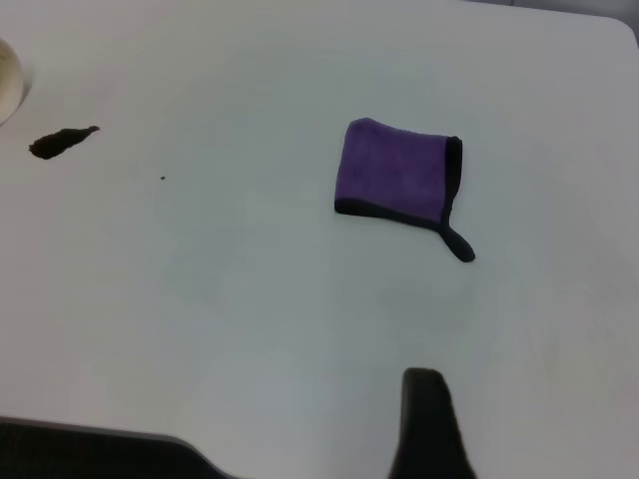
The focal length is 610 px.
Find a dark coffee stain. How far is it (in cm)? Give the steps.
Position in the image: (61, 142)
Endpoints: (33, 154), (90, 125)
Apparent size = √((90 - 33)² + (154 - 125)²) = 64 px
Actual size ≈ 6.2 cm
Distance from the camera = focal length × actual size / apparent size = 610 × 6.2 / 64 = 59.1 cm
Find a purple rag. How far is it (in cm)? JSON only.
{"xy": [393, 172], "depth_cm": 58.8}
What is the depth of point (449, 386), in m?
0.487
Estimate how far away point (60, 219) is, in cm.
56.1
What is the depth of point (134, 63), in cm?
67.8
